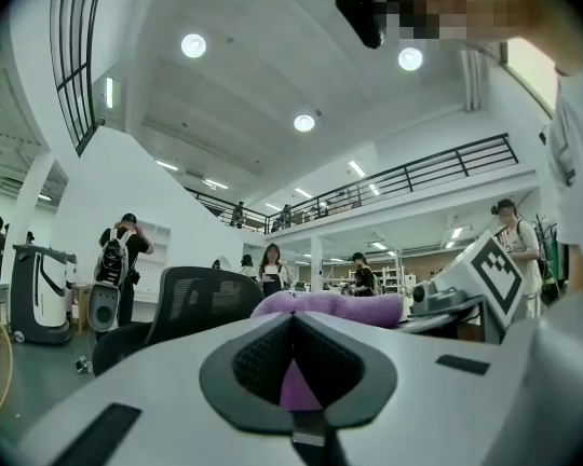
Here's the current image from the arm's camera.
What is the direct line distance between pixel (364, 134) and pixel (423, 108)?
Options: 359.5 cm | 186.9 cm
186.9 cm
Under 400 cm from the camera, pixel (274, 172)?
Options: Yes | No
No
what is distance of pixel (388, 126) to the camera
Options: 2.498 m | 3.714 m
3.714 m
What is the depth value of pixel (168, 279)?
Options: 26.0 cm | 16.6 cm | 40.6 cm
26.0 cm
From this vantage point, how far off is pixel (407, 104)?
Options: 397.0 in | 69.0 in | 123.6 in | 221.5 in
123.6 in
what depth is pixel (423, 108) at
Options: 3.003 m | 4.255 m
3.003 m
